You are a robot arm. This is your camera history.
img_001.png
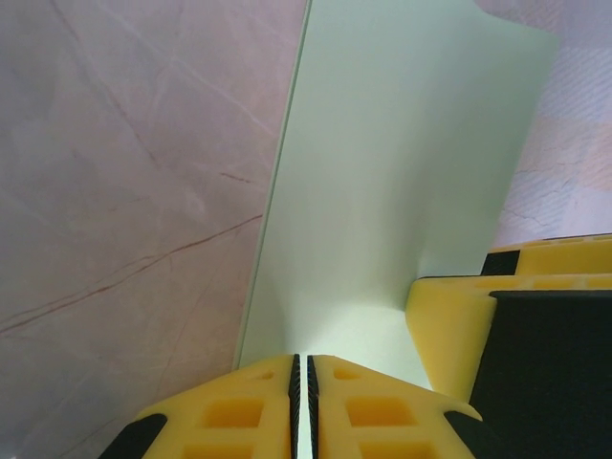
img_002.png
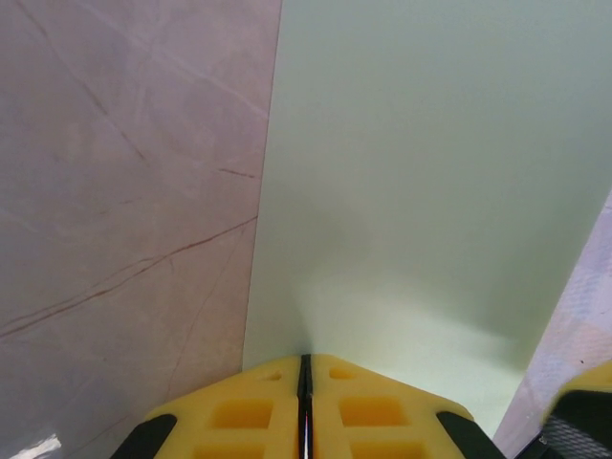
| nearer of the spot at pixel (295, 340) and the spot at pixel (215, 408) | the spot at pixel (215, 408) |
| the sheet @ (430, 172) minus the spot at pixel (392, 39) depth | 2 cm |
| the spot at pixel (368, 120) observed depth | 7 cm |
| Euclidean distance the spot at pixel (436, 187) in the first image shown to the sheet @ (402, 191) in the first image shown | 2 cm |
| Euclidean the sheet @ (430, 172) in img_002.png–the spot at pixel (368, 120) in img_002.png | 3 cm |
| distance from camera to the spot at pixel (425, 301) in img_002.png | 12 cm |
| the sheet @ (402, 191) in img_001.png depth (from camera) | 10 cm |
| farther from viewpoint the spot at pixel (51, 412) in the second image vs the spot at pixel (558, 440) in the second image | the spot at pixel (558, 440) in the second image |
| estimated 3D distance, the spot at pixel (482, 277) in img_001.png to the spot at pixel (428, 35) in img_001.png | 7 cm |
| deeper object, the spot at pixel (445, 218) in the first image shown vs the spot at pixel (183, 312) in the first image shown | the spot at pixel (445, 218) in the first image shown |
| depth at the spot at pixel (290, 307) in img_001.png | 9 cm |
